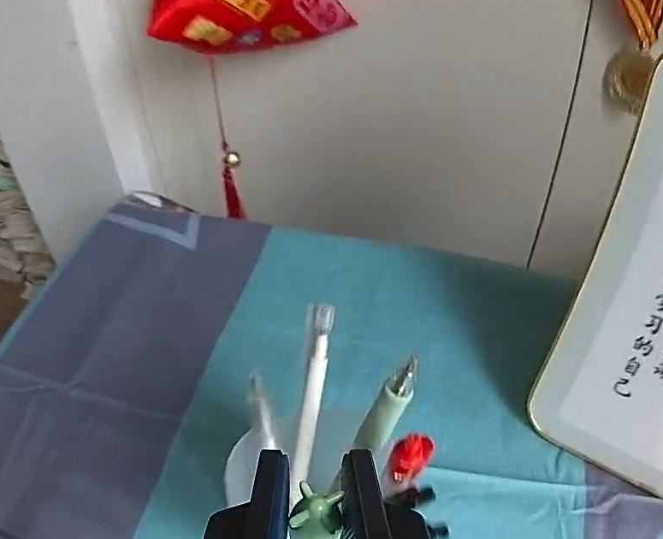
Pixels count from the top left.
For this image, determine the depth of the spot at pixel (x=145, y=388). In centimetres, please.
Somewhere near 33 cm.
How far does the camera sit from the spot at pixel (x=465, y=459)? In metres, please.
Its depth is about 0.29 m.
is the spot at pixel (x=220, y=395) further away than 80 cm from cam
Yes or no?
no
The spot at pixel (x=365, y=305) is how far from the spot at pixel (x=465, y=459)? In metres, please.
The distance is about 0.13 m.
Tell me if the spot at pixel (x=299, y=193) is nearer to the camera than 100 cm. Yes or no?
yes
